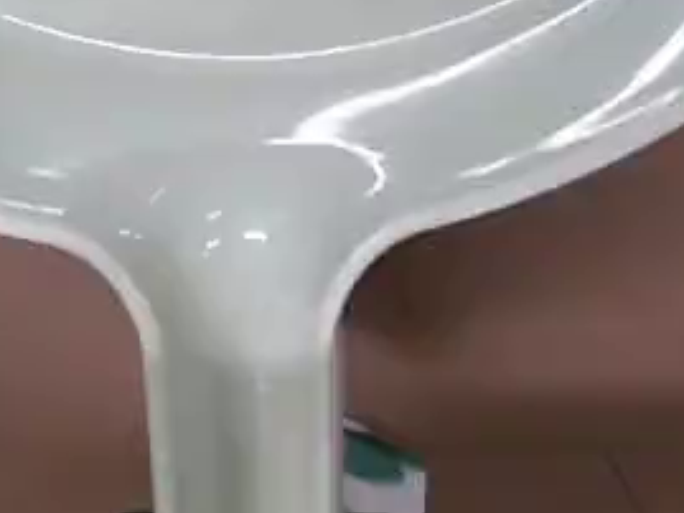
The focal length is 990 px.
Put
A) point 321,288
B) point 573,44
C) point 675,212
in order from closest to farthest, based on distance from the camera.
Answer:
point 321,288, point 573,44, point 675,212

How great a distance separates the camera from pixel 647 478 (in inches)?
10.51

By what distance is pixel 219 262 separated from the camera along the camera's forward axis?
0.16 meters

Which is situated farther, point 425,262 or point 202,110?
point 425,262

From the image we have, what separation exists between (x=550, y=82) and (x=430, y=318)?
0.09m

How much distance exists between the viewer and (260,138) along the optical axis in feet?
0.58

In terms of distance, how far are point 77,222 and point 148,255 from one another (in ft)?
0.04

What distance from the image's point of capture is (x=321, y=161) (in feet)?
0.56

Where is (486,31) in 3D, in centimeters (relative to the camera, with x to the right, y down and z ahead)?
(2.7, -4.3, 18.6)

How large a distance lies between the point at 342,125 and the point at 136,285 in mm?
51

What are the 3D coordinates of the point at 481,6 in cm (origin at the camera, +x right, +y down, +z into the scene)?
(2.7, -4.9, 18.9)

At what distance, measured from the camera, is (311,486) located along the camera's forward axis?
0.489ft

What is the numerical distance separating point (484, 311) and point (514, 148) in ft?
0.31

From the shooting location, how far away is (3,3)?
0.621ft

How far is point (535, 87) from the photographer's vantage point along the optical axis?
0.556ft

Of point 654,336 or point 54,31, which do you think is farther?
point 654,336

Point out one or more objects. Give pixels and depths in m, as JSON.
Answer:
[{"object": "handle", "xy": [242, 438], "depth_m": 0.152}]

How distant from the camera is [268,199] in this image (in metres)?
0.17
